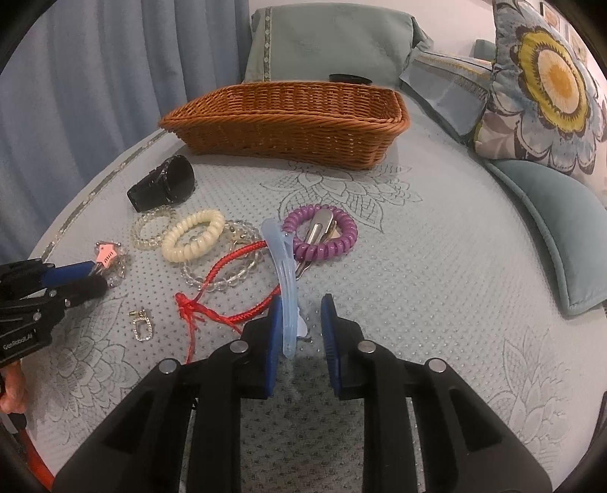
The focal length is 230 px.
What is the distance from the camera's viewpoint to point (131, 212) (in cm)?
20.2

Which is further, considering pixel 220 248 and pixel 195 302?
pixel 220 248

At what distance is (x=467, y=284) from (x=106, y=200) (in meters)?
0.408

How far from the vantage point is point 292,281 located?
0.406 feet

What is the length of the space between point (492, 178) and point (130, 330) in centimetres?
46.9

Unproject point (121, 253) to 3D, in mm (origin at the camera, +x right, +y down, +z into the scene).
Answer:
(-157, 7, 159)

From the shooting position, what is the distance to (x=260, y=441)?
8.1 centimetres

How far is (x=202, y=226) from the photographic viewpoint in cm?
17.8

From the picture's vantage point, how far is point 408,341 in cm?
11.3

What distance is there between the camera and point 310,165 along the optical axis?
235 mm

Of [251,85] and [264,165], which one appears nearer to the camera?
[264,165]

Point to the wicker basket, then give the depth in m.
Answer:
(288, 125), 0.189 m

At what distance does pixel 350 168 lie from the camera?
0.230 meters

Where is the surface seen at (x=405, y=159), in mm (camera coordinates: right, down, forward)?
(128, -109, 257)

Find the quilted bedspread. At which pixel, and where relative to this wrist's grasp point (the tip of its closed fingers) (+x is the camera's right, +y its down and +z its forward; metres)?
[436,266], offset (0.095, -0.022, 0.019)

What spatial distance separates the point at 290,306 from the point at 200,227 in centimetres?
10.9

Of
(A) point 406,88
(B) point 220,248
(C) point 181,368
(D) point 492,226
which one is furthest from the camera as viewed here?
(A) point 406,88

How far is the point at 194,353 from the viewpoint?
0.111m

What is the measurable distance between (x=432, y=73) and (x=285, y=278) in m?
0.833
